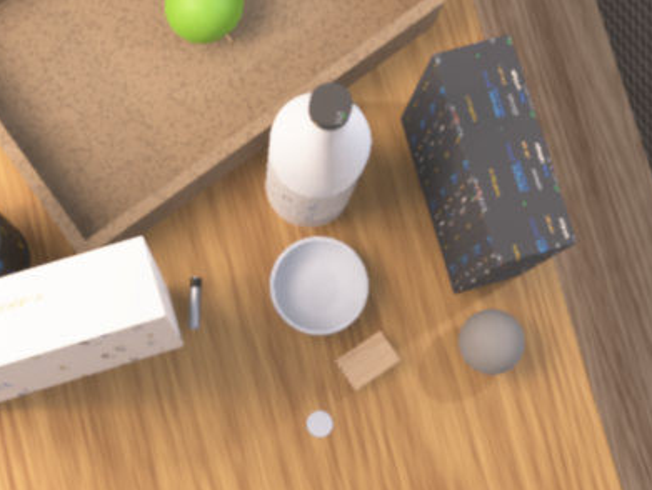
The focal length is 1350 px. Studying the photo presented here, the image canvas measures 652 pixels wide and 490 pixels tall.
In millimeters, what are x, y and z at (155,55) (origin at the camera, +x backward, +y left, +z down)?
(-1213, 154, -171)

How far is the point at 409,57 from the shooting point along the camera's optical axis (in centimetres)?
123.1

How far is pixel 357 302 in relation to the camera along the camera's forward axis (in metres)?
1.176

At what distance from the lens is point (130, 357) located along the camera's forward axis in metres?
1.128

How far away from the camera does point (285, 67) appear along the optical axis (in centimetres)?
121.9

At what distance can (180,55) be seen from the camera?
1.215 m

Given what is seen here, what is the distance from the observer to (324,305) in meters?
1.191

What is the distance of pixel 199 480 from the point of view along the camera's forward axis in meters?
1.167

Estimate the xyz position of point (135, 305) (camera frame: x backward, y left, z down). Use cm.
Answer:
(-88.3, 12.4, 4.0)

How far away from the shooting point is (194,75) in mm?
1213

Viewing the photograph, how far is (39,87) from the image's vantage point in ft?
3.946
